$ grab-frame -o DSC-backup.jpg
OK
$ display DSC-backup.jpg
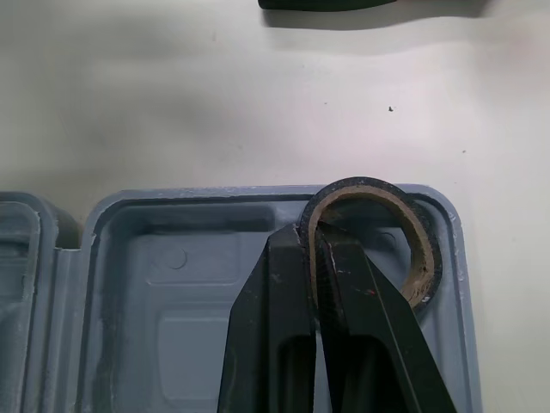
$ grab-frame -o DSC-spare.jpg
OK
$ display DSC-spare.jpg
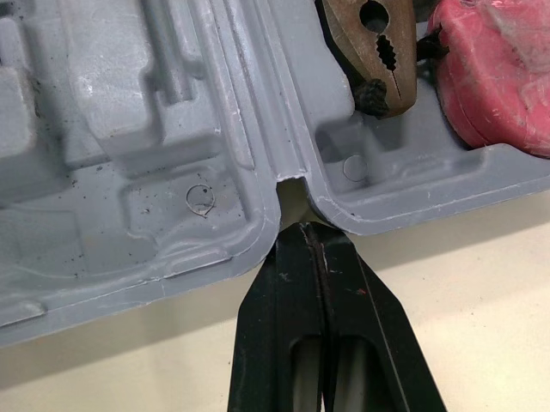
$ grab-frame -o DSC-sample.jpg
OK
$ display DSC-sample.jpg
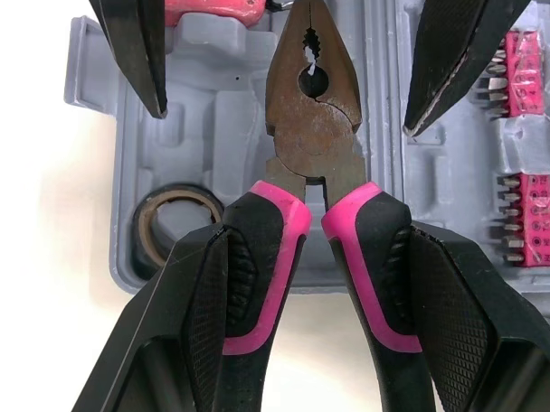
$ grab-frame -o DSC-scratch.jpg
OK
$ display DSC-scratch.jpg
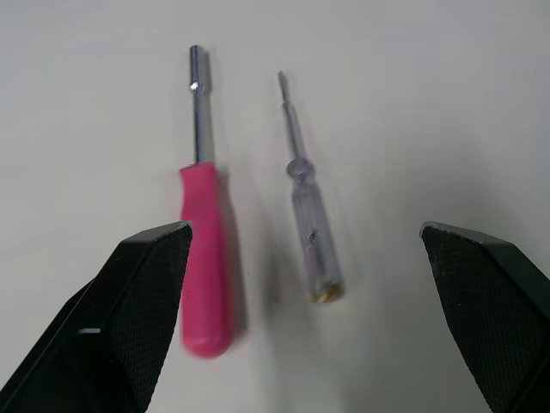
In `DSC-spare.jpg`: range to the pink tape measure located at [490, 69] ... 9.4 cm.
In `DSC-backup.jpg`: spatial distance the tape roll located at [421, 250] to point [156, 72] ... 12.2 cm.
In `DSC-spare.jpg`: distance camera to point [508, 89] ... 9.3 cm.
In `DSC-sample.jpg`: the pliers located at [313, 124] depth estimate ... 10.4 cm.
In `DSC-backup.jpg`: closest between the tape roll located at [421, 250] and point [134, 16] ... The tape roll located at [421, 250].
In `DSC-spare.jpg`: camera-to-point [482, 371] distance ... 10.5 cm.
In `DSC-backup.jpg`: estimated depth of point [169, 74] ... 13.9 cm.
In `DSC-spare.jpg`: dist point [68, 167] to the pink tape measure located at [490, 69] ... 12.3 cm.
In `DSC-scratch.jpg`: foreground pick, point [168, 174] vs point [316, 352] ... Point [316, 352].
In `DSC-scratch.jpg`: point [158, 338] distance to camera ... 7.4 cm.
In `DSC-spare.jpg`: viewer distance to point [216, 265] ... 7.9 cm.
